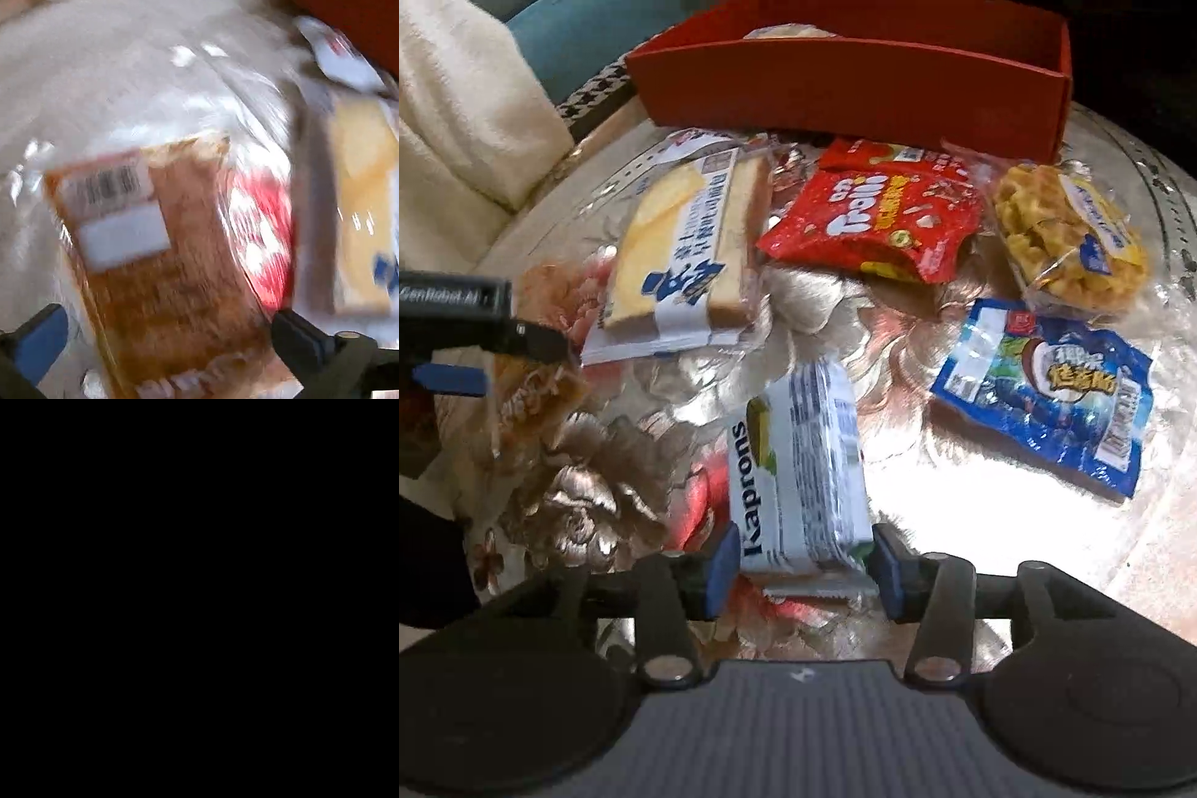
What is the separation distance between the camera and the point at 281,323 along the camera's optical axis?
0.125 m

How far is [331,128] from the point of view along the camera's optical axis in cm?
19.0

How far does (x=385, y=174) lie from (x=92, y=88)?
153mm

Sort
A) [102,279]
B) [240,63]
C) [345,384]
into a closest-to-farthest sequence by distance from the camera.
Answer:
1. [345,384]
2. [102,279]
3. [240,63]

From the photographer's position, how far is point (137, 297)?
0.462ft

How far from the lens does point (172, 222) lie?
148 mm

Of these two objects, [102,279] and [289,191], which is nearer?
[102,279]

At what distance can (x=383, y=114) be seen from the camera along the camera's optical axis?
19.8cm

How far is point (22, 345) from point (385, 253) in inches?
6.34

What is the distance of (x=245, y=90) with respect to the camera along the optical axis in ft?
0.667

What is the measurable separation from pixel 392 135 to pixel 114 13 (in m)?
0.166

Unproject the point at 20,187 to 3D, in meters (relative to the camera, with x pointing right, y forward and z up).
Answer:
(-0.080, 0.165, 0.006)

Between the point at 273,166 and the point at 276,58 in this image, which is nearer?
the point at 273,166

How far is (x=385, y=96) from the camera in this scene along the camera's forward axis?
0.206 metres

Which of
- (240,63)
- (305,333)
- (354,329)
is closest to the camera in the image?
(305,333)

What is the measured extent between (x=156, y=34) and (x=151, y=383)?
0.565 feet

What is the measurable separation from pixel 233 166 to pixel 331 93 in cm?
6.9

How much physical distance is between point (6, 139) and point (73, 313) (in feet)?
0.285

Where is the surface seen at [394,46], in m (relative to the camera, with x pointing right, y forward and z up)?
(0.124, 0.216, 0.098)

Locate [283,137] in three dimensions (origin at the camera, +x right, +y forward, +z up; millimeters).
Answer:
(43, 199, 32)

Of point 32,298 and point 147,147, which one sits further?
point 147,147

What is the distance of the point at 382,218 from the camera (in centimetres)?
18.0

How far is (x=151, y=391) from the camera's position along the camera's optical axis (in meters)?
0.136
